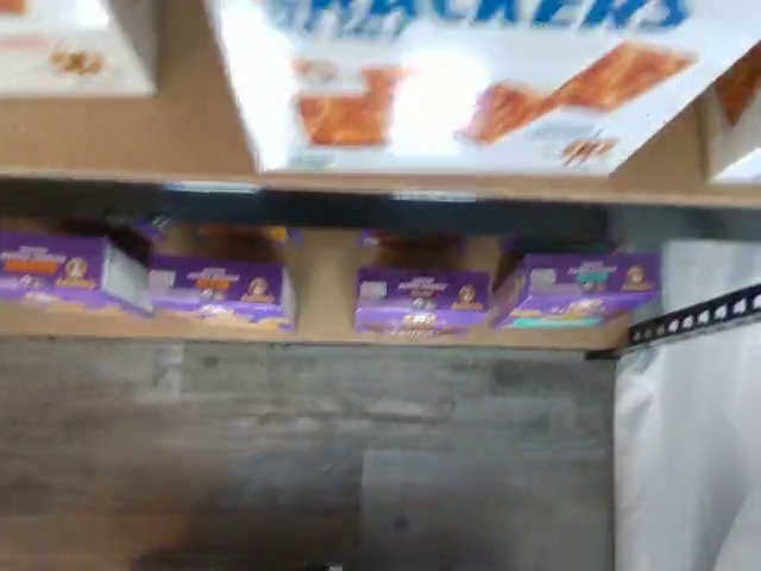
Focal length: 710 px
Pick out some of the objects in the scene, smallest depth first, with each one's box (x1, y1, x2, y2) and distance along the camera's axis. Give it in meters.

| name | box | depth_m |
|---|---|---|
| white cracker box | [207, 0, 761, 175] | 0.210 |
| white cracker box | [0, 0, 157, 96] | 0.249 |
| white cracker box | [704, 44, 761, 183] | 0.274 |
| purple snack box | [0, 231, 152, 315] | 0.725 |
| purple snack box | [150, 256, 295, 331] | 0.732 |
| purple snack box | [356, 266, 490, 337] | 0.738 |
| purple snack box | [491, 253, 660, 328] | 0.750 |
| purple snack box | [131, 219, 303, 245] | 0.909 |
| purple snack box | [358, 228, 466, 247] | 0.910 |
| purple snack box | [196, 225, 303, 245] | 0.918 |

